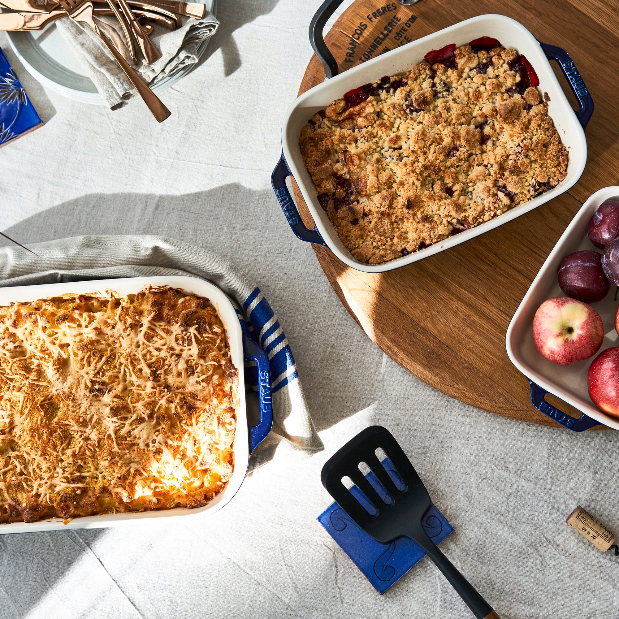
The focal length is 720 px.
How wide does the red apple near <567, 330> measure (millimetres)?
65 millimetres

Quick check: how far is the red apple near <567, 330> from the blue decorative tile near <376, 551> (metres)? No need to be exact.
0.31 metres

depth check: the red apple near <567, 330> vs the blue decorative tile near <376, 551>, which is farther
the blue decorative tile

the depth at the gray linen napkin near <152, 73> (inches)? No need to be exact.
31 inches

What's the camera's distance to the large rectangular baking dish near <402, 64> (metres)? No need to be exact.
0.69 metres

